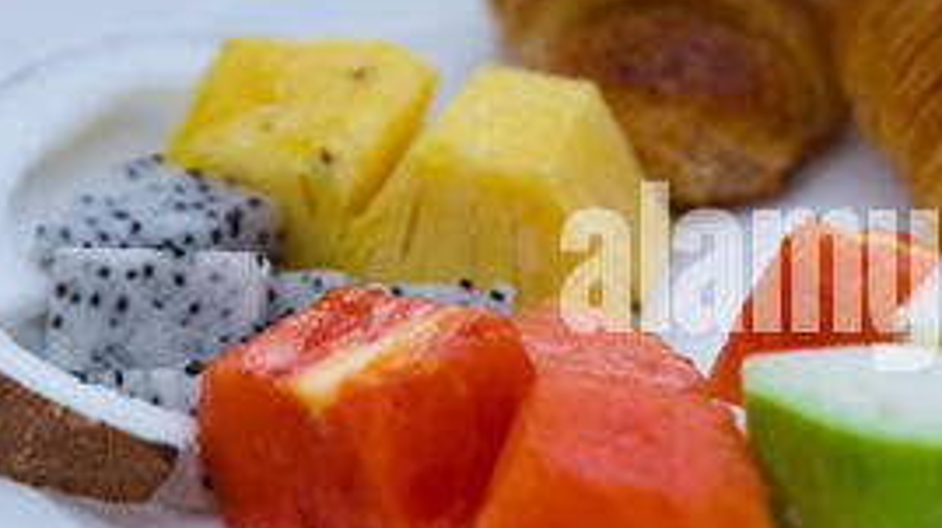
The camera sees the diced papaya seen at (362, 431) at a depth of 35.2 cm.
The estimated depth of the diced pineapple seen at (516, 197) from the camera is 41.9 cm.
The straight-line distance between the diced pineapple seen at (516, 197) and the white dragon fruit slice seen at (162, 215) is 5.1 cm.
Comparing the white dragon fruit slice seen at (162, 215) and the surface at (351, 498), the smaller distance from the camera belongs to the surface at (351, 498).
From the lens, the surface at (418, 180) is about 41.8 cm away.
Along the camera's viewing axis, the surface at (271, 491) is 36.7 cm out.
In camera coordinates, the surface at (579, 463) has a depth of 34.6 cm.
